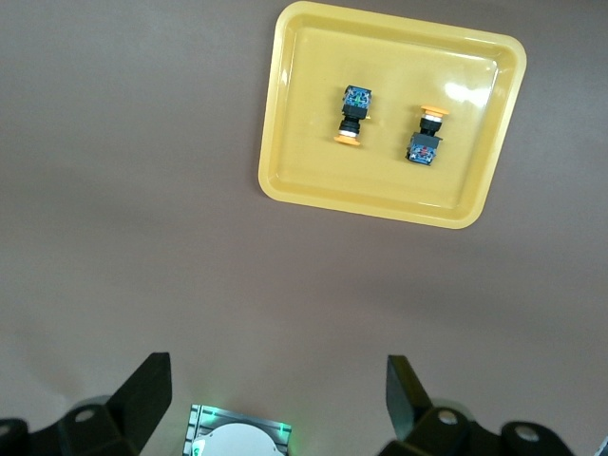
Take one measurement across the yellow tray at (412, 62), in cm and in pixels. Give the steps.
Physical size ≈ 33.2 cm
Opposite edges: (268, 97), (503, 136)
Size in pixels = √((503 - 268)² + (136 - 97)²) = 238 px
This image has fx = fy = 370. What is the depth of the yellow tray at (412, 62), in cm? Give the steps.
Depth = focal length × physical size / size in pixels = 370 × 33.2 / 238 = 51.6 cm
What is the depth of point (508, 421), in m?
0.68
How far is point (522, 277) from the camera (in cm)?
59.5
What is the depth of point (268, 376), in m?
0.67
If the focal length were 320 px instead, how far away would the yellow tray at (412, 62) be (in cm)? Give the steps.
Depth = focal length × physical size / size in pixels = 320 × 33.2 / 238 = 44.6 cm
